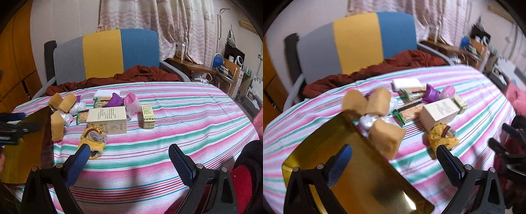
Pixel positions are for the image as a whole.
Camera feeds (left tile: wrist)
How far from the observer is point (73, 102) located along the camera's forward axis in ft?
0.945

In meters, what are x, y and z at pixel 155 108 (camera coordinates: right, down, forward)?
(0.091, -0.022, 0.337)

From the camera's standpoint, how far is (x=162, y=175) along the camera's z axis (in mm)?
171

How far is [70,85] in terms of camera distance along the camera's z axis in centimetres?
53.7

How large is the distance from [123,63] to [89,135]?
0.867 metres

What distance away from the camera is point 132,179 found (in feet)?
0.558

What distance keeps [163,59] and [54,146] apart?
1278 millimetres

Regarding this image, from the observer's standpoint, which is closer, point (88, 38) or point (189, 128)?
point (189, 128)

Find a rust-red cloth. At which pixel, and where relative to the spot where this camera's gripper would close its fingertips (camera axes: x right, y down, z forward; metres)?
(128, 76), offset (-0.007, -0.268, 0.456)

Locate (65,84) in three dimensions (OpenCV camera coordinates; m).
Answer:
(-0.430, -0.204, 0.561)

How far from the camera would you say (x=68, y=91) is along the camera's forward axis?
21.55 inches

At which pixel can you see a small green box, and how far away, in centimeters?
(147,118), 25.9 centimeters

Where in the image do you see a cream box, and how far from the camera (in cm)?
[106, 119], 22.8 cm

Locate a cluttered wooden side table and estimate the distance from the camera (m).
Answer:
[205, 69], 0.785 m

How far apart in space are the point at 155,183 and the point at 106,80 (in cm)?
49.1

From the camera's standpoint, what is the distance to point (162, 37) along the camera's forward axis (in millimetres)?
879

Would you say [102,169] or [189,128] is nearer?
[102,169]

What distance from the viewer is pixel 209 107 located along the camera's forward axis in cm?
33.1

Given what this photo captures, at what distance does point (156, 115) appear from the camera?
0.309m

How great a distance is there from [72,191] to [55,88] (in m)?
0.639

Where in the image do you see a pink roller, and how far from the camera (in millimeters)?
(132,103), 265 millimeters
